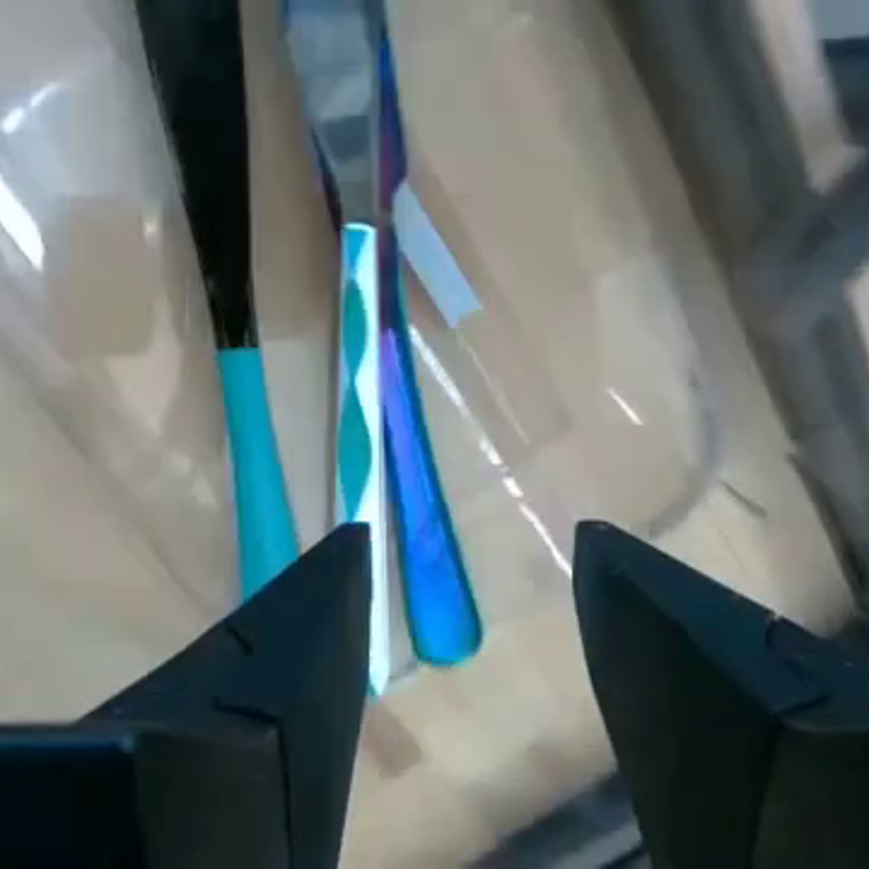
Relative to my gripper, is the teal handle at (245, 411) on the left or the right?
=> left
how far to the blue-handled utensil at (426, 520) from the fingertips
=> approximately 92 millimetres
How far does the hand need to go straight ahead to be even with the teal handle at (245, 411)?
=> approximately 75 millimetres
